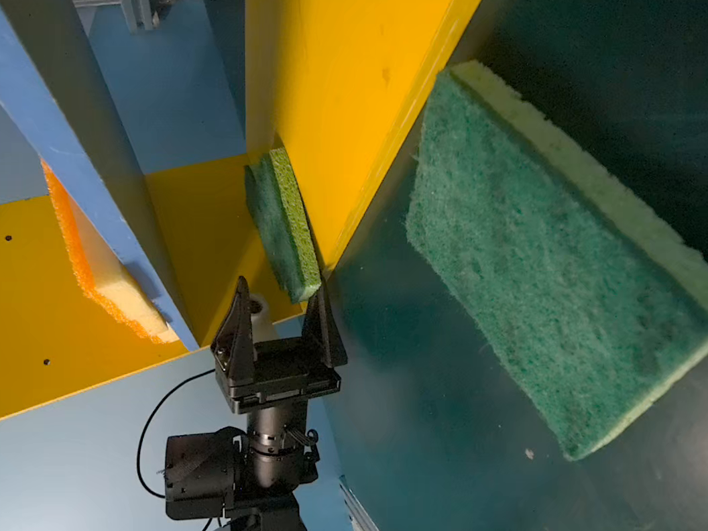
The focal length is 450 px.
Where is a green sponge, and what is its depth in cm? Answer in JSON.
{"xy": [599, 307], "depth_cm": 12.1}
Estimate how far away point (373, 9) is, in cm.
19.3
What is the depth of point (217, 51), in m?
0.630
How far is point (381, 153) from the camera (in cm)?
23.3
